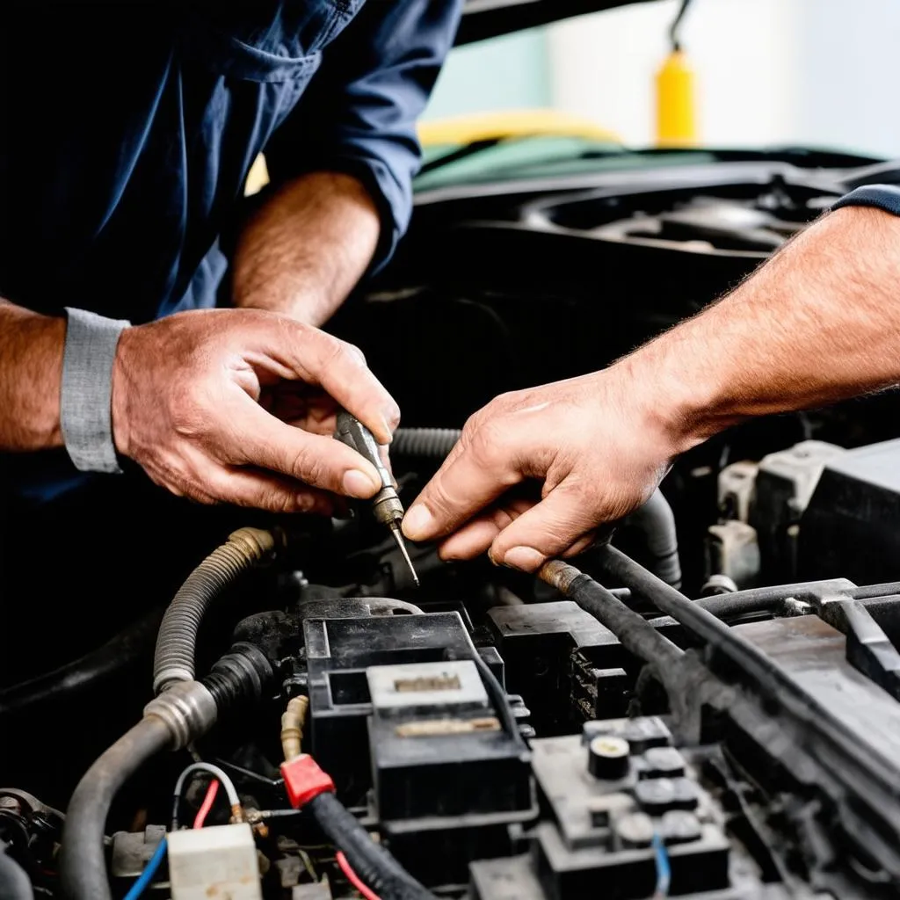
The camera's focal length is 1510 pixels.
width of the screwdriver? (in mm)

22

Determine whether the gray sleeve cuff is wider than 66 mm. Answer yes or no.

no

How much distance lies between the gray sleeve cuff located at (90,389) and the rubber hose located at (199,600), point to point? (in mm)

230

Jaw opening for the rubber hose located at (199,600)? (in mm)

25

The rubber hose located at (199,600) is how far from the camera? (in mm)

1104

What length does the screwdriver have? (in mm)

148

